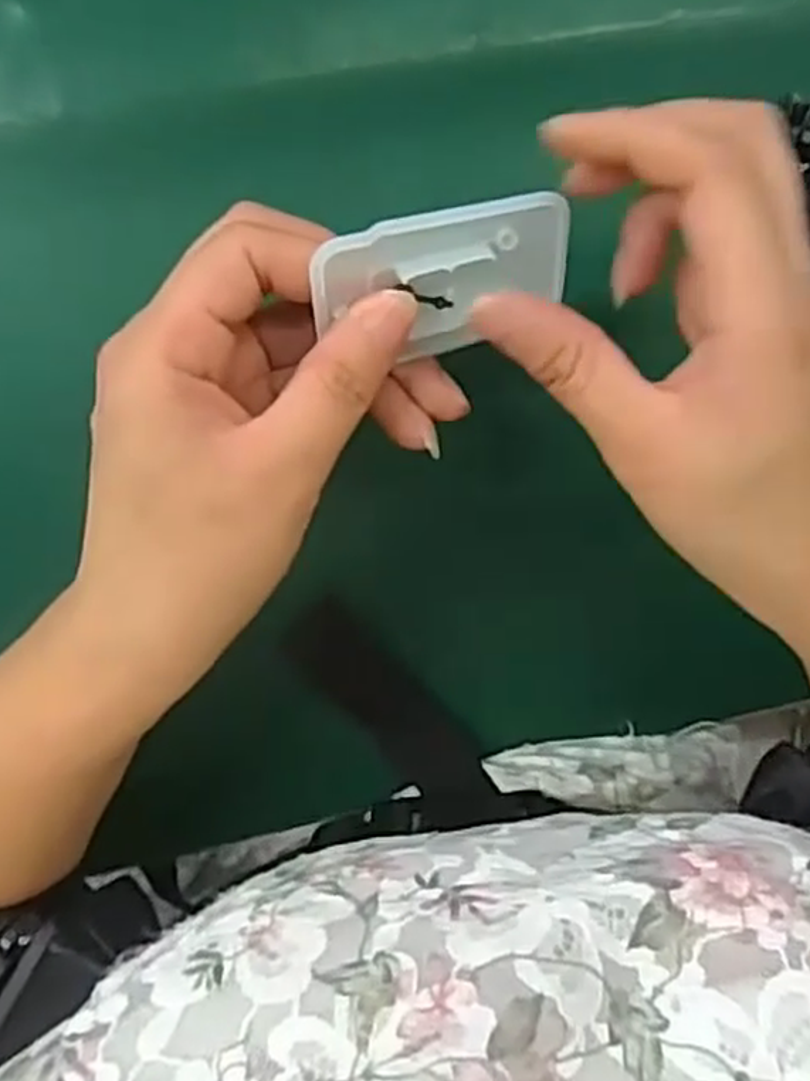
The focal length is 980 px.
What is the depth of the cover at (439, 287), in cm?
25.3
